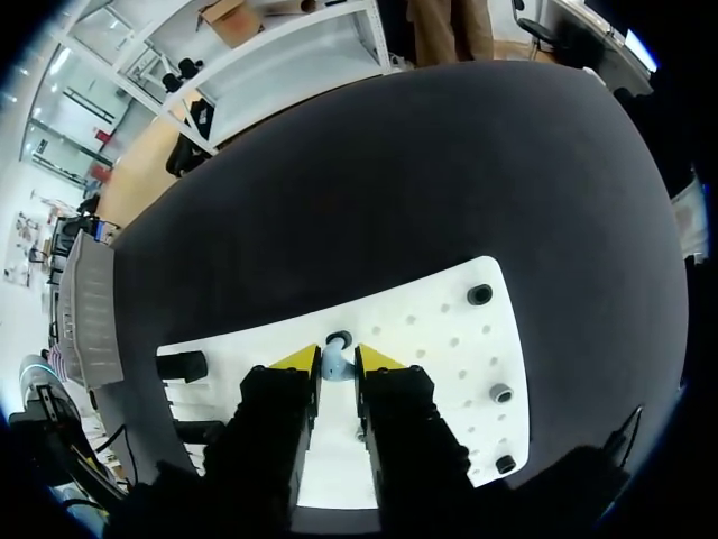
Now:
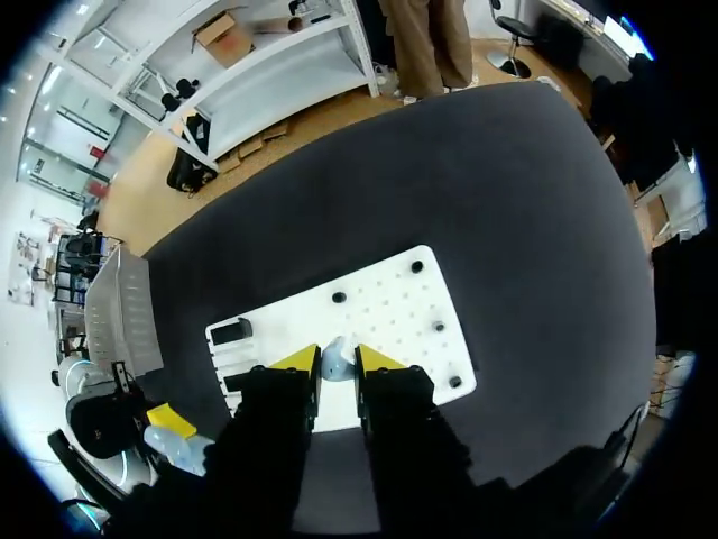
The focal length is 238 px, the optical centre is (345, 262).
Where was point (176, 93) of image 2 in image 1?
[178, 74]
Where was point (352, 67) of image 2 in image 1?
[367, 57]
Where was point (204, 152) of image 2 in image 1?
[205, 137]
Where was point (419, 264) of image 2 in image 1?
[484, 290]
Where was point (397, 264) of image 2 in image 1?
[446, 287]
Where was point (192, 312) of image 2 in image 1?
[146, 324]
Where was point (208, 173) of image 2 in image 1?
[207, 159]
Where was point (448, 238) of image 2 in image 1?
[521, 248]
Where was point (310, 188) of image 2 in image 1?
[305, 156]
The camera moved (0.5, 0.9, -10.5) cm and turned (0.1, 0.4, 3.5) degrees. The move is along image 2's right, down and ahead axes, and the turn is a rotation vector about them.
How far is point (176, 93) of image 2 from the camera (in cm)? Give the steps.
Match in image 1: (178, 74)
Lens distortion: too large to triangulate
Estimated depth ≈ 78.2 cm
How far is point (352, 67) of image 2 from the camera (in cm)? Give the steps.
Match in image 1: (367, 57)
Lens distortion: too large to triangulate
Estimated depth ≈ 106.7 cm
